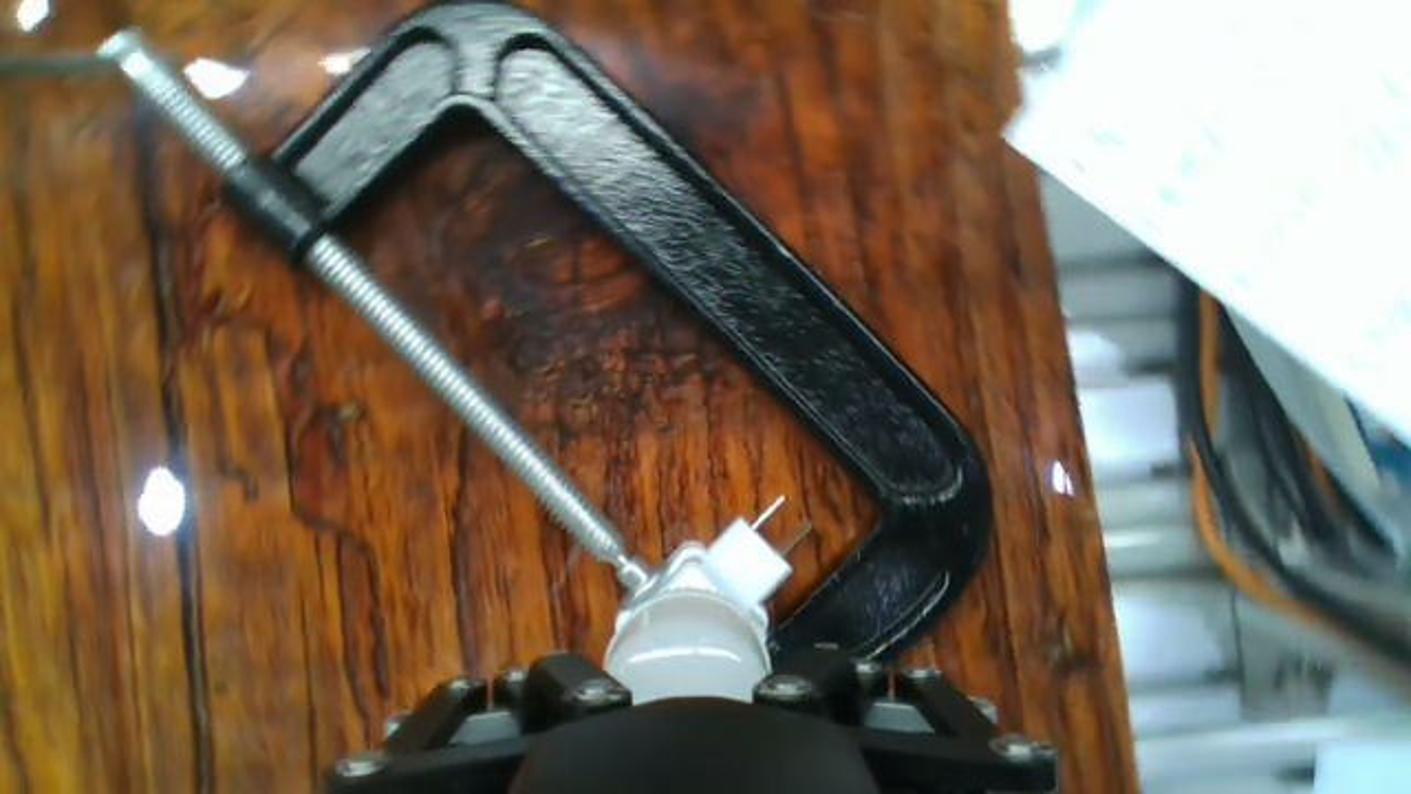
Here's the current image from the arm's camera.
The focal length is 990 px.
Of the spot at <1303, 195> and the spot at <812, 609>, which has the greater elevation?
The spot at <1303, 195>
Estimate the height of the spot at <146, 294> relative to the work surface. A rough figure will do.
0 millimetres
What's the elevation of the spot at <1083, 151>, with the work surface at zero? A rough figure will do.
80 millimetres
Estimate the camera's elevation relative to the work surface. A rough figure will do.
385 millimetres
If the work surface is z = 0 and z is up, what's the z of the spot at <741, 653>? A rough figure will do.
145 millimetres
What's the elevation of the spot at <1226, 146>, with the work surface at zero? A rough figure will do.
82 millimetres
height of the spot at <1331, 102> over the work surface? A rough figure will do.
83 millimetres
